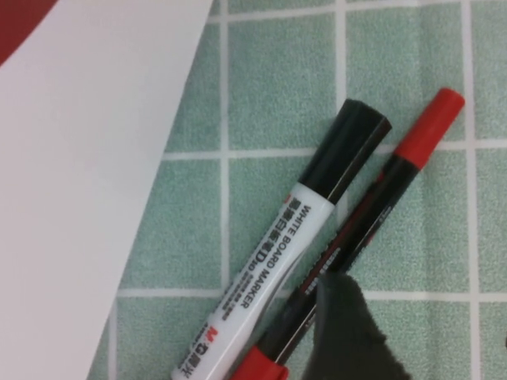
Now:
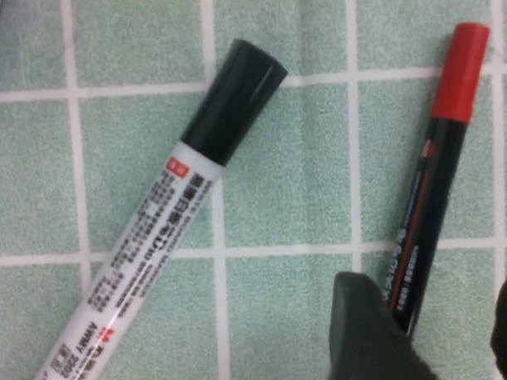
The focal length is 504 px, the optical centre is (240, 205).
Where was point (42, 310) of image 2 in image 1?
[185, 338]
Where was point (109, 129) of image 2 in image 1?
[252, 184]
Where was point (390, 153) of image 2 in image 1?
[506, 212]
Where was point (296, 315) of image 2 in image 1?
[416, 358]
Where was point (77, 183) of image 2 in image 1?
[223, 229]
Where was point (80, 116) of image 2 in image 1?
[229, 173]
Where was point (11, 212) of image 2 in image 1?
[166, 251]
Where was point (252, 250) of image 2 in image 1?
[375, 294]
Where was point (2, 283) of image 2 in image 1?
[153, 312]
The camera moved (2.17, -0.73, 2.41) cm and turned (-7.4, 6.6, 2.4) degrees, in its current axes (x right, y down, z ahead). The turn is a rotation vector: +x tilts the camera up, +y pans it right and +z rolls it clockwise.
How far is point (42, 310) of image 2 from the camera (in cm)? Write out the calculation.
In image 1: (185, 338)
Lens distortion: small
Without the rotation = (185, 338) rotated by (7.4, -6.6, -2.4) degrees = (132, 275)
Disparity in x = 132 − 42 = 90 px
Pixels from centre = 132 − 240 = -108 px
Depth = (focal length × move right − pixels from centre × move ahead) / disparity = (504 × 2.17 − (-108) × 2.41) / 90 = (1093.68 − (-260.28)) / 90 = 1353.96 / 90 = 15.0 cm
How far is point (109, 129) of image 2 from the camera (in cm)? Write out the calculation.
In image 1: (252, 184)
Lens distortion: small
Without the rotation = (252, 184) rotated by (7.4, -6.6, -2.4) degrees = (191, 119)
Disparity in x = 191 − 109 = 82 px
Pixels from centre = 191 − 240 = -49 px
Depth = (focal length × move right − pixels from centre × move ahead) / disparity = (504 × 2.17 − (-49) × 2.41) / 82 = (1093.68 − (-118.09)) / 82 = 1211.77 / 82 = 14.8 cm
